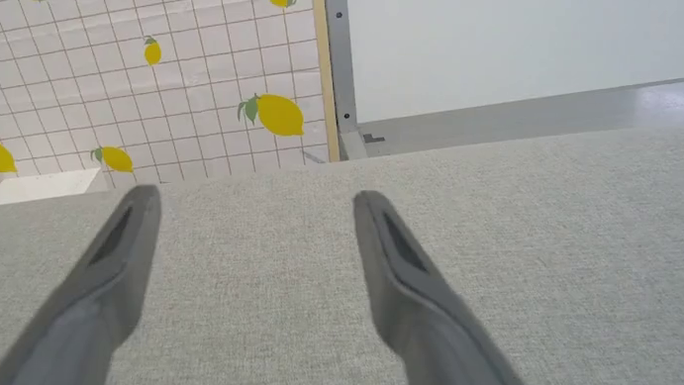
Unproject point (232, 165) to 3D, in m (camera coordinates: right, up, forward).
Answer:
(-0.209, 0.051, 0.924)

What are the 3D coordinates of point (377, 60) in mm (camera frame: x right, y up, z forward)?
(72, 271, 1023)

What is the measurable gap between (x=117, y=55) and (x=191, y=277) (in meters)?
0.658

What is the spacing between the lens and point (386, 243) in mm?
93

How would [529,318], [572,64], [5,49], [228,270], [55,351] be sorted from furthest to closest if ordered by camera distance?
1. [572,64]
2. [5,49]
3. [228,270]
4. [529,318]
5. [55,351]

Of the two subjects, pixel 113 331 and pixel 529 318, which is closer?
pixel 113 331

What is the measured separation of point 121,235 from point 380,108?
102.3 centimetres

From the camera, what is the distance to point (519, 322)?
25.2cm

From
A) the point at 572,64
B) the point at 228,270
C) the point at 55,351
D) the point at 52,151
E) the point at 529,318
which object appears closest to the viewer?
the point at 55,351

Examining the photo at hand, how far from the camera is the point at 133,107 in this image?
0.846m

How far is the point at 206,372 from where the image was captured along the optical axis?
0.746ft

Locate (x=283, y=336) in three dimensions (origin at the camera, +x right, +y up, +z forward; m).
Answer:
(-0.029, -0.071, 0.245)

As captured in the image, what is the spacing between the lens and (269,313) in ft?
0.845

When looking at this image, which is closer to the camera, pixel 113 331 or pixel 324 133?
pixel 113 331

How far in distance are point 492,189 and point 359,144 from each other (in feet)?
2.232

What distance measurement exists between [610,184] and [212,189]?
0.907 ft

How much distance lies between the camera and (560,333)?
0.246 meters

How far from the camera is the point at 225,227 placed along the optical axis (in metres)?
0.332

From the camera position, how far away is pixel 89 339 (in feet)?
0.223

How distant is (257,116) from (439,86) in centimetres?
40.9

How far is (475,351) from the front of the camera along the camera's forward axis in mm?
75

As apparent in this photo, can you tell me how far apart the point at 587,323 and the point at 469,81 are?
88.4cm

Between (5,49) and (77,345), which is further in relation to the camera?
(5,49)
